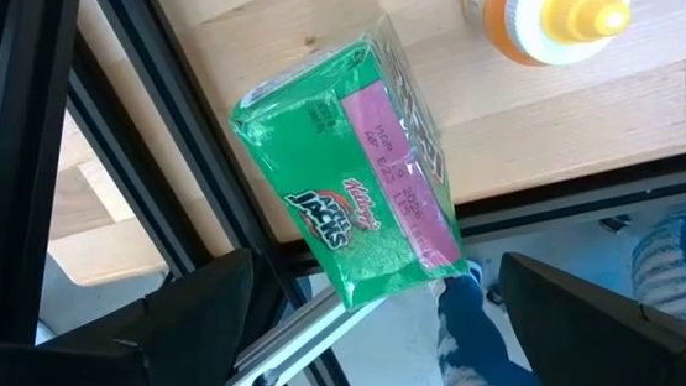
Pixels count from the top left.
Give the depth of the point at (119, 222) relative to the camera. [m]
0.29 m
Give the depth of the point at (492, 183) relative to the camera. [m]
0.23 m
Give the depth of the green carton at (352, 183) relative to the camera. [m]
0.10 m
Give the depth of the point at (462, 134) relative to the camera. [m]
0.22 m
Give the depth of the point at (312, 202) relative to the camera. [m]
0.11 m
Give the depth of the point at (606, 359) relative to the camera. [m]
0.07 m
